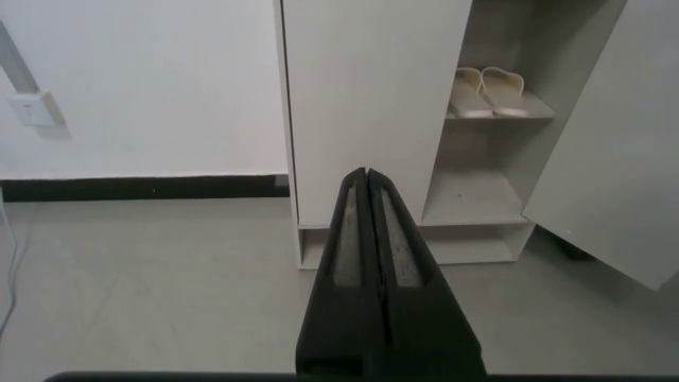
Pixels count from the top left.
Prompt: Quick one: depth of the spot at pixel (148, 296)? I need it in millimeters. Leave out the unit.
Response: 730

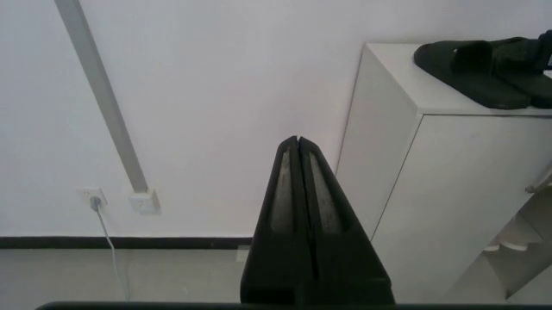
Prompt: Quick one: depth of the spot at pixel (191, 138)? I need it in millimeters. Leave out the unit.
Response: 716

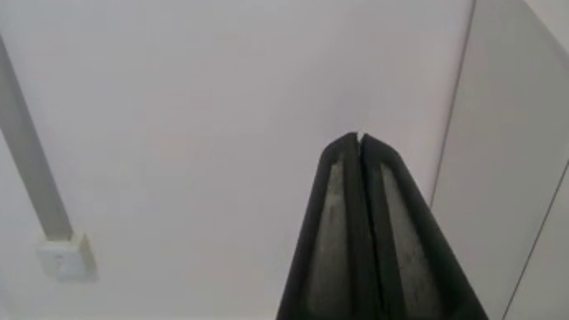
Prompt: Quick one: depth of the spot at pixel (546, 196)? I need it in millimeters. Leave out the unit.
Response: 416

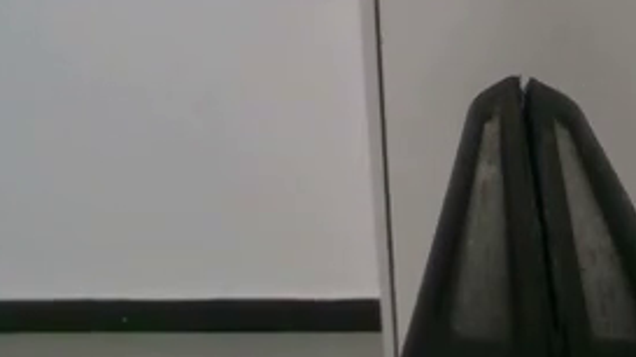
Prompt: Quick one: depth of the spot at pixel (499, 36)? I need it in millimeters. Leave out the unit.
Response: 451

